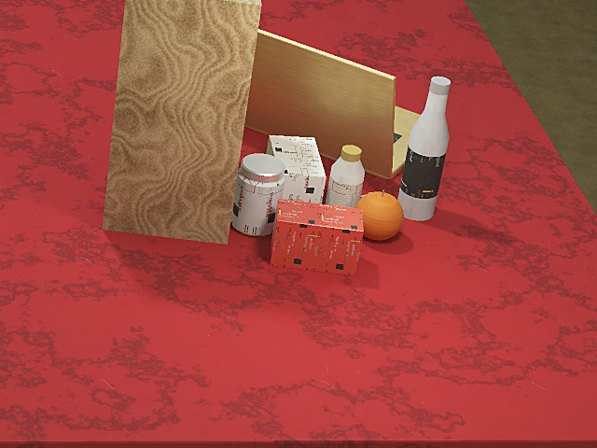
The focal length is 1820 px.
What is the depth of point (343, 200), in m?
2.799
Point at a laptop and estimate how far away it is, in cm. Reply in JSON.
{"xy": [327, 104], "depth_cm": 290.8}
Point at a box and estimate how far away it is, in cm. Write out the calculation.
Location: (316, 237)
Edge pixels: (272, 231), (361, 242)
Apparent size = √((361 - 272)² + (242 - 231)²) = 90 px
Physical size ≈ 13.1 cm
Depth = focal length × physical size / apparent size = 1820 × 13.1 / 90 = 264.9 cm
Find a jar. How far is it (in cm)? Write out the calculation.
Location: (257, 194)
Edge pixels: (251, 236), (264, 154)
Apparent size = √((264 - 251)² + (236 - 154)²) = 83 px
Physical size ≈ 12.5 cm
Depth = focal length × physical size / apparent size = 1820 × 12.5 / 83 = 274.1 cm
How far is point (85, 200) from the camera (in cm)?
277.0
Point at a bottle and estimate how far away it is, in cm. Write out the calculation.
Location: (346, 178)
Edge pixels: (341, 206), (352, 145)
Apparent size = √((352 - 341)² + (206 - 145)²) = 62 px
Physical size ≈ 9.5 cm
Depth = focal length × physical size / apparent size = 1820 × 9.5 / 62 = 278.9 cm
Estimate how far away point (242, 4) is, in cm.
252.1
